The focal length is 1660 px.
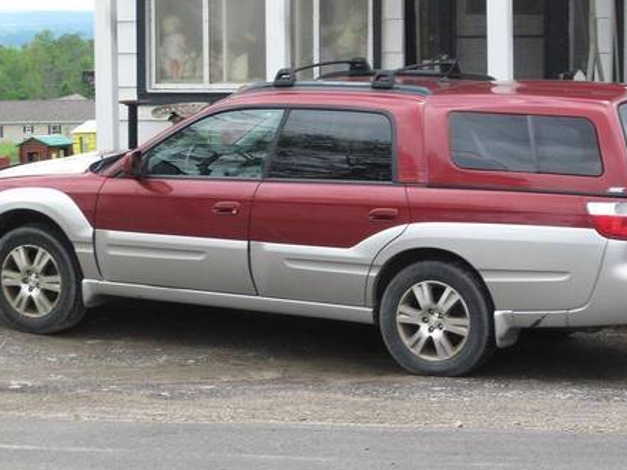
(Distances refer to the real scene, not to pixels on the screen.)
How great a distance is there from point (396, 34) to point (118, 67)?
275cm

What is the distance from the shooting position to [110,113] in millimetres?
14282

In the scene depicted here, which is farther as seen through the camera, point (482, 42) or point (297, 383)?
point (482, 42)

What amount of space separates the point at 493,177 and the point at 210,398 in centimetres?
199

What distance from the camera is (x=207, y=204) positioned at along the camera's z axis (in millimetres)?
10107

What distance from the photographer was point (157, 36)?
16.0 metres

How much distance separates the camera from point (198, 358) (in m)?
10.4

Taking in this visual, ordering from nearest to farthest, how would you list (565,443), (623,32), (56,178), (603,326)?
(565,443)
(603,326)
(56,178)
(623,32)

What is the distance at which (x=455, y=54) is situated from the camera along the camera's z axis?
50.6 ft

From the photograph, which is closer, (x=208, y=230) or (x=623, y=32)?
(x=208, y=230)

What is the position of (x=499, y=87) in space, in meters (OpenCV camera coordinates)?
(1.10, -0.88, 9.84)

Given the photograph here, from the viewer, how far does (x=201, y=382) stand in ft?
31.6

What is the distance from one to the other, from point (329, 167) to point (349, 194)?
0.28 metres

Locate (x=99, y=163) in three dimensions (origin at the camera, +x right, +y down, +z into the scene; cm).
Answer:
(-140, -47, 1087)

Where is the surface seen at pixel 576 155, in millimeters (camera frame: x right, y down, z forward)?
(1444, -434, 9098)

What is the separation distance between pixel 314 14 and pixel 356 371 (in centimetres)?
639

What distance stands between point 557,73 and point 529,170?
6102 mm

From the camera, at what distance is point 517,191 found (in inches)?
361

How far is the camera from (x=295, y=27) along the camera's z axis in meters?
15.6

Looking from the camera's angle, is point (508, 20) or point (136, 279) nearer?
point (136, 279)

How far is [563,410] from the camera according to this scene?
28.0 ft

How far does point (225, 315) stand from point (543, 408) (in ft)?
11.7

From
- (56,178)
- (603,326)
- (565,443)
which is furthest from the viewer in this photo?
(56,178)
